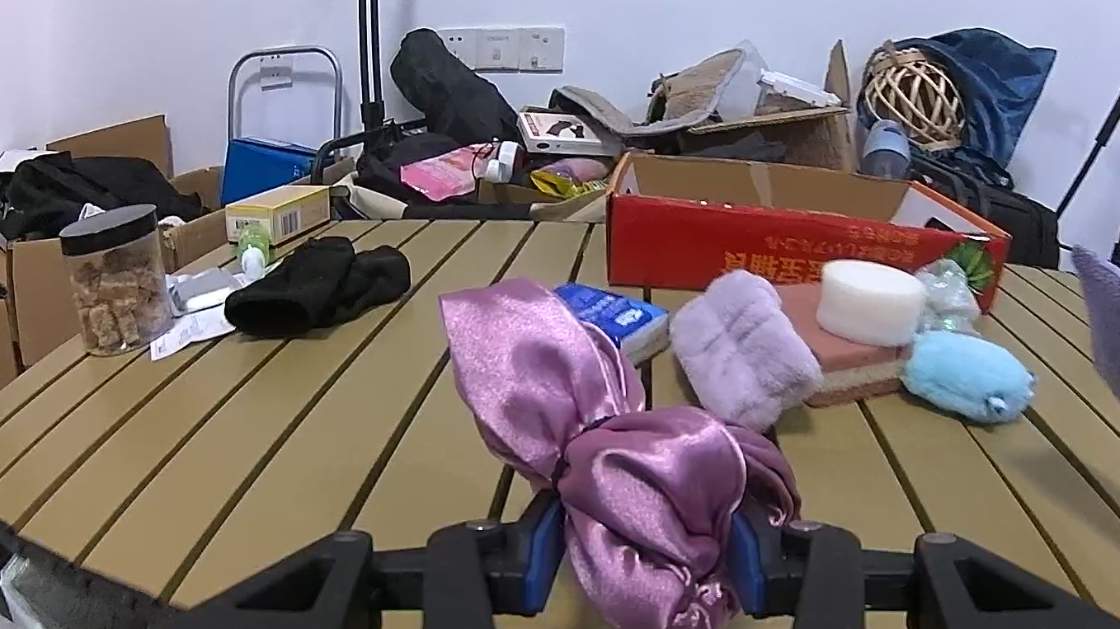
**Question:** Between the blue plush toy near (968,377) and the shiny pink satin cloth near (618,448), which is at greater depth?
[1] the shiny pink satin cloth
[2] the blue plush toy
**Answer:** [2]

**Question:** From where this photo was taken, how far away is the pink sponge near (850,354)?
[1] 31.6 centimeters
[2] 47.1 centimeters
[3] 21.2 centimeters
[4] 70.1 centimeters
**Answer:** [1]

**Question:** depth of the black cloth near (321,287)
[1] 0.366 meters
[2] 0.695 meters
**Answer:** [1]

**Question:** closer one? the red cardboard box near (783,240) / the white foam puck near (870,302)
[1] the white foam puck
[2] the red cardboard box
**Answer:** [1]

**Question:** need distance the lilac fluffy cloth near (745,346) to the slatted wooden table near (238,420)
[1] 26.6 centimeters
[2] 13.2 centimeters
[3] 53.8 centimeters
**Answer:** [1]

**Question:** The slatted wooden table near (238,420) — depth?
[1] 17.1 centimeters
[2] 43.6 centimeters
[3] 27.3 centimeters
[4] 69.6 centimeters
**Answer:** [3]

